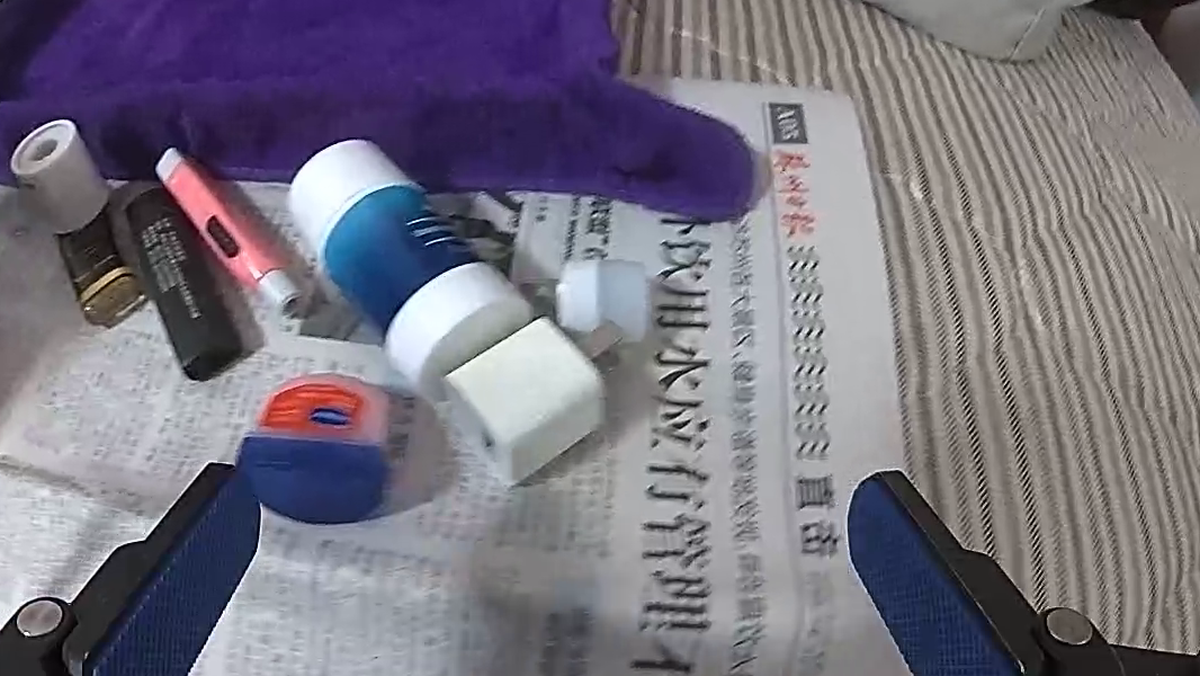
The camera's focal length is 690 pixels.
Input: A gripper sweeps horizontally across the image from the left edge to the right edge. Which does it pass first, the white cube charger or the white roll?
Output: the white roll
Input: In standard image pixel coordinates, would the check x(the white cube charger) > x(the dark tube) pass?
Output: yes
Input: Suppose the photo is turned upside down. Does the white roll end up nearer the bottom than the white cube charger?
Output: yes
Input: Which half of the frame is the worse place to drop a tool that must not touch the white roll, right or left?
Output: left
